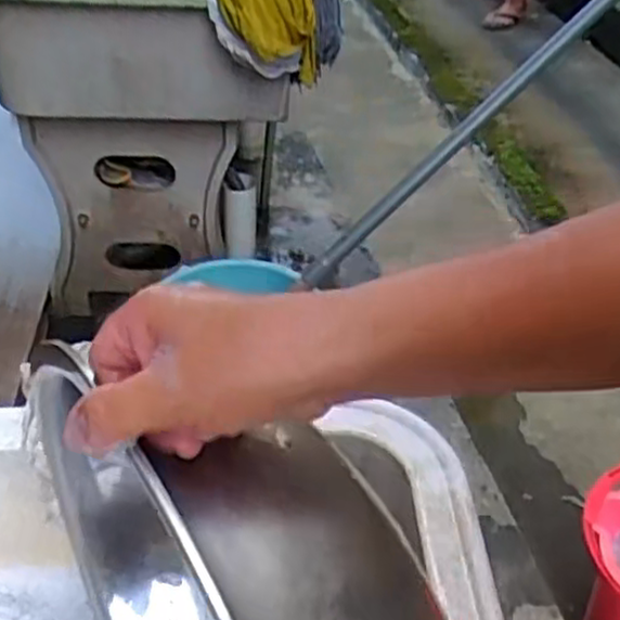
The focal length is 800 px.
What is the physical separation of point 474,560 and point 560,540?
1.185m

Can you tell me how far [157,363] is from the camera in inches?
12.14

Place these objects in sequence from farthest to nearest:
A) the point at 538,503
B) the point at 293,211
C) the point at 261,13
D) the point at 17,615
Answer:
the point at 293,211
the point at 538,503
the point at 261,13
the point at 17,615

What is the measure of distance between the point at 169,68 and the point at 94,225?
1.450 feet

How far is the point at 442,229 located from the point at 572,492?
736mm

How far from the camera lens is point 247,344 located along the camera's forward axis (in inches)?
11.92

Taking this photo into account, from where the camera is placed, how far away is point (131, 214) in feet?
5.174

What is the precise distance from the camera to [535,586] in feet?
4.440

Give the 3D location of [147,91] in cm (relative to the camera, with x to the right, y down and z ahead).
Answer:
(-26.6, -35.9, 132.3)

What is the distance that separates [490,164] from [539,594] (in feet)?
3.867

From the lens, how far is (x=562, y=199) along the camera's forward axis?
7.953ft

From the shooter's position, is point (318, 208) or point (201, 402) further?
point (318, 208)

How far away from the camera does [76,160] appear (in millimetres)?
1488

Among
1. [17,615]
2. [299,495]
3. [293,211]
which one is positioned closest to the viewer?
[299,495]

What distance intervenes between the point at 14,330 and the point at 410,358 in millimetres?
1457

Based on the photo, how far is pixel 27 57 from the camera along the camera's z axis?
1.272 meters

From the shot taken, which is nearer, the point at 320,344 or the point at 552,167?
the point at 320,344

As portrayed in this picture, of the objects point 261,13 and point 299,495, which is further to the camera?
point 261,13

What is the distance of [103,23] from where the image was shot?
1201mm

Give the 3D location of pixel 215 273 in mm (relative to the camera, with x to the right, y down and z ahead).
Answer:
(-169, -65, 1435)

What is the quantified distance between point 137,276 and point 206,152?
0.362 meters

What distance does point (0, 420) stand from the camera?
64.2 cm

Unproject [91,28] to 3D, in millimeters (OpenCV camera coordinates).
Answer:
(-329, -423, 1211)
